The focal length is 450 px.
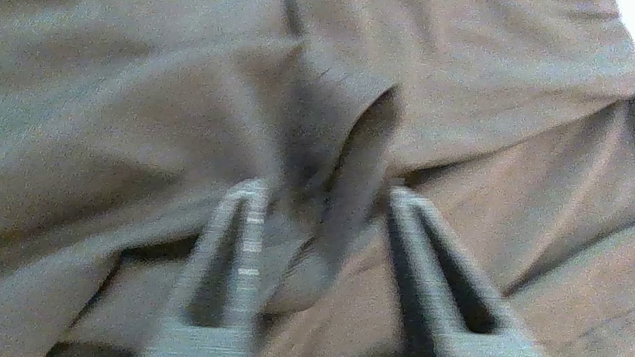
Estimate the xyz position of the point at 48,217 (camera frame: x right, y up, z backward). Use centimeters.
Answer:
(-7.1, -1.0, -11.1)

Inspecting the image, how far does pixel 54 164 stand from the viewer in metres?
0.11

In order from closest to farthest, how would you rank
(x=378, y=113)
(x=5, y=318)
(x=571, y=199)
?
(x=5, y=318) < (x=378, y=113) < (x=571, y=199)

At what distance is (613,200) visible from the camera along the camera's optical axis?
24.5 centimetres

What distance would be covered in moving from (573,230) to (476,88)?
0.314 ft

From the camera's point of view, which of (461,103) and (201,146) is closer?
(201,146)

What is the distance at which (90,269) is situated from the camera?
0.366 ft

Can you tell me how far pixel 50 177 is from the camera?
0.11 m

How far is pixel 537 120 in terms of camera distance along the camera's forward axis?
0.20 metres

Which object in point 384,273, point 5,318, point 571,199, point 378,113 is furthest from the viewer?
point 571,199

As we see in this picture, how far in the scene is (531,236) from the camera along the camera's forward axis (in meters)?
0.21

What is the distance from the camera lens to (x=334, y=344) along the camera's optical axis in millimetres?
151

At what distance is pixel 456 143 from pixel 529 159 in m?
0.06

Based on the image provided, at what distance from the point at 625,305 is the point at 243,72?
231 mm

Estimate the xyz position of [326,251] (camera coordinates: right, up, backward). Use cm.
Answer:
(0.2, -2.1, -12.8)

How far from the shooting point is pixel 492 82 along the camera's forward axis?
0.19 meters

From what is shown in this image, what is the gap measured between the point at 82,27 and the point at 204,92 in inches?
1.52

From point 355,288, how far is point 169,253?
0.07 metres

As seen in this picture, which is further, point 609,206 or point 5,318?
point 609,206

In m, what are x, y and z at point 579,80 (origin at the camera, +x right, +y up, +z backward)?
(0.119, 0.044, -0.214)

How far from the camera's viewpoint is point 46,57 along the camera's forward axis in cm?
12.1

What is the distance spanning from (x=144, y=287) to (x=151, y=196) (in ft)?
0.08
